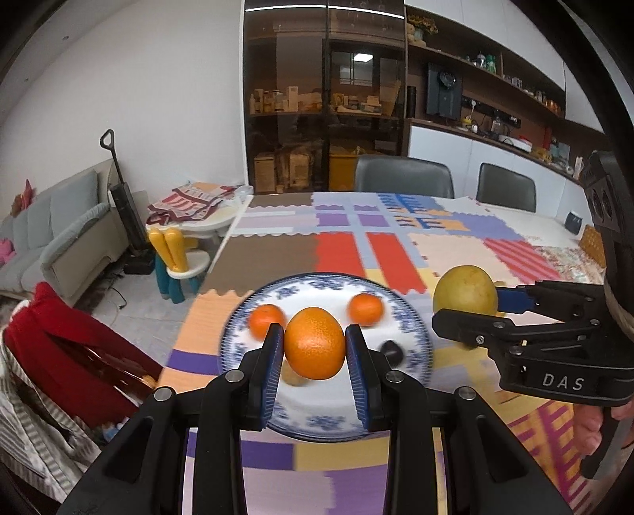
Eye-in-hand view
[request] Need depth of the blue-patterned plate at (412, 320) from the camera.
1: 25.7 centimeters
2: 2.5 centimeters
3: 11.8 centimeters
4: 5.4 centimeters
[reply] 1
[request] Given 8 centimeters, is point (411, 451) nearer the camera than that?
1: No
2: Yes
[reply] 2
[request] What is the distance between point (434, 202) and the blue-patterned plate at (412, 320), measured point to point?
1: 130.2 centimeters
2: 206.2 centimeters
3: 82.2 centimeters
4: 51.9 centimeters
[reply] 4
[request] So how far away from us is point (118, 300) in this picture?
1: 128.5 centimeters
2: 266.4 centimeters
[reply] 1
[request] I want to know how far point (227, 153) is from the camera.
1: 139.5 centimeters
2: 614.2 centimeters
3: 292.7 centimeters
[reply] 1
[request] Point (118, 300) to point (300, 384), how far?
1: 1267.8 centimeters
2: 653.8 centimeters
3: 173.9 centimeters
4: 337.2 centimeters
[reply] 3
